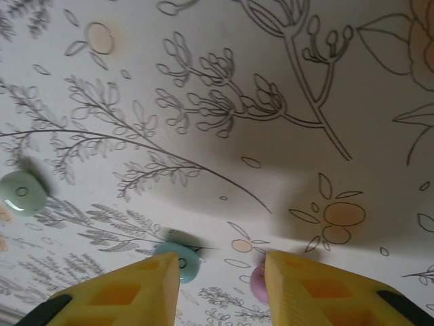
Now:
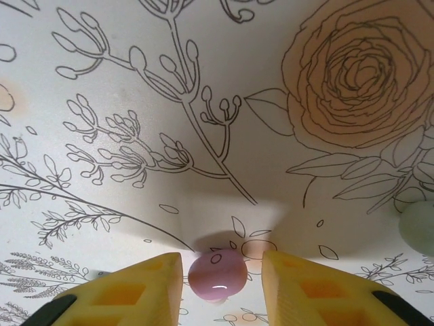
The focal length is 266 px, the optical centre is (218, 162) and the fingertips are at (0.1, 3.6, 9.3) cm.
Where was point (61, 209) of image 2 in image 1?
[142, 160]
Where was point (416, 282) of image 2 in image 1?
out of view
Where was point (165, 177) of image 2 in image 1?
[253, 126]
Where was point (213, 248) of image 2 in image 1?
[292, 210]
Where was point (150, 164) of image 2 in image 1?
[239, 110]
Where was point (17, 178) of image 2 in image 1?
[107, 126]
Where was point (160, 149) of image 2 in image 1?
[252, 93]
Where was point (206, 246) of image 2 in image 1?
[285, 207]
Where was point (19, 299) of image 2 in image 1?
[94, 252]
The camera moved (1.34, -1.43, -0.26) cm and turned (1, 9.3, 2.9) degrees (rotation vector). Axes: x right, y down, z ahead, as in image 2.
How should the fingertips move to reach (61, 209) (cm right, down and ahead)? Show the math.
In image 1: (142, 160)
Lens distortion: small
Without the rotation = (142, 160) rotated by (-1, -9.3, -2.9) degrees = (93, 170)
Shift in y = 170 − 209 = -39 px
Pixels from centre = 170 − 162 = 8 px
Depth = (focal length × move down − pixels from centre × move ahead) ÷ shift = (266 × (-1.43) − 8 × (-0.26)) ÷ (-39) = (-380.38 − (-2.08)) ÷ (-39) = -378.3 ÷ (-39) = 9.7 cm
Right of the camera = (x − centre x) × depth ÷ focal length = (61 − 218) × 9.7 ÷ 266 = -5.7 cm
Down from the camera = (y − centre y) × depth ÷ focal length = (209 − 162) × 9.7 ÷ 266 = 1.7 cm
Offset = (right, down, depth) − fingertips = (-5.7, 1.7, 9.7) − (0.1, 3.6, 9.3) = (-5.8, -1.9, 0.4) cm
Is that point where the fingertips would close? no
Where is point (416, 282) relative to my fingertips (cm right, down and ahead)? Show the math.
In image 1: out of view, so can't triangulate
Depth ≈ 9.6 cm
Right of the camera = (x − centre x) × depth ÷ focal length = (416 − 218) × 9.6 ÷ 266 = 7.1 cm
Down from the camera = (y − centre y) × depth ÷ focal length = (282 − 162) × 9.6 ÷ 266 = 4.3 cm
Offset = (right, down, depth) − fingertips = (7.1, 4.3, 9.6) − (0.1, 3.6, 9.3) = (7.0, 0.7, 0.3) cm
Is that point where the fingertips would close? no
